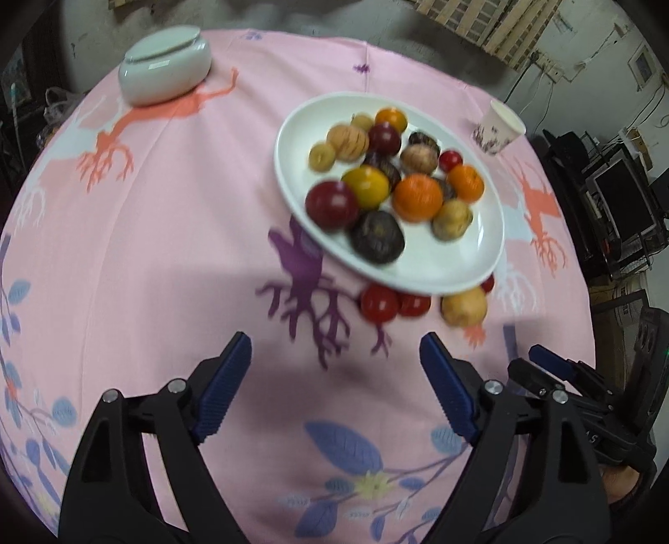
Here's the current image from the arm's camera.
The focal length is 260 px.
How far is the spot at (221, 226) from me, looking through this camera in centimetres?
19.6 centimeters

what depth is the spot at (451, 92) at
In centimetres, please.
39.2 centimeters

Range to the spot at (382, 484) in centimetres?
15.1 centimeters

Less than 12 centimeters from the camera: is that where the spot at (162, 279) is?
No

